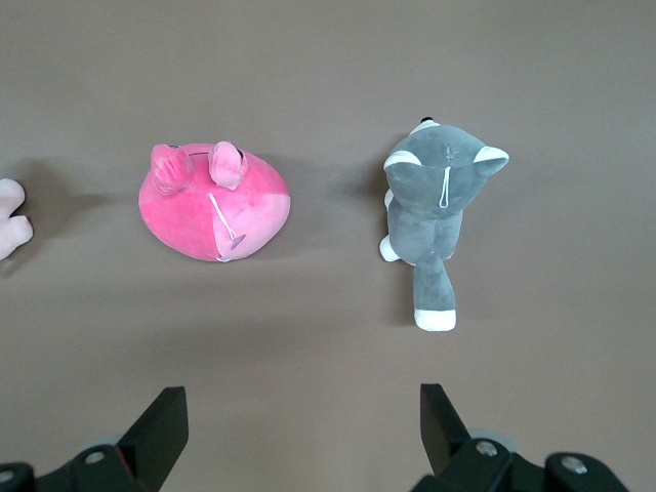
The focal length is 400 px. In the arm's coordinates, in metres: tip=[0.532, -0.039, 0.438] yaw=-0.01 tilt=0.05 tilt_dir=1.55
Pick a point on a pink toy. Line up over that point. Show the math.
Pink toy: pixel (215, 203)
Spot straight below the gripper: (320, 267)
Error right in the picture ≈ -0.115 m
Error up in the picture ≈ 0.092 m
Picture right, in the arm's axes = (cos(yaw), sin(yaw)) = (cos(-0.01), sin(-0.01)) = (1.000, -0.010)
Picture up, in the arm's axes = (-sin(yaw), cos(yaw)) = (0.010, 1.000)
Move = error right * picture right + error up * picture up = -0.115 * (1.000, -0.010) + 0.092 * (0.010, 1.000) = (-0.114, 0.093) m
Target = tip + move = (0.532, -0.039) + (-0.114, 0.093) = (0.418, 0.054) m
Length of the move = sqrt((-0.114)^2 + 0.093^2) = 0.147 m
Already lined up (within 0.02 m)? 0.147 >= 0.02, so no
